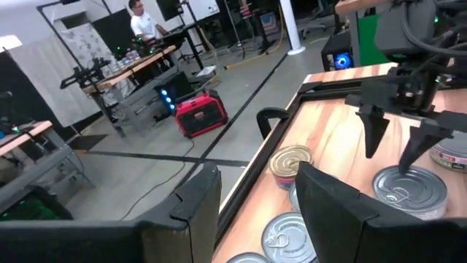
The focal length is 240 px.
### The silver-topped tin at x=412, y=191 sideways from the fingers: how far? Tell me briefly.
Around 9.2 inches right.

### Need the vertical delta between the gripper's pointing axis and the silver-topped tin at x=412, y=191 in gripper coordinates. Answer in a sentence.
Go 5.1 inches down.

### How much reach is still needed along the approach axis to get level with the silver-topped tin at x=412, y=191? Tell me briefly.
Close to 7.1 inches.

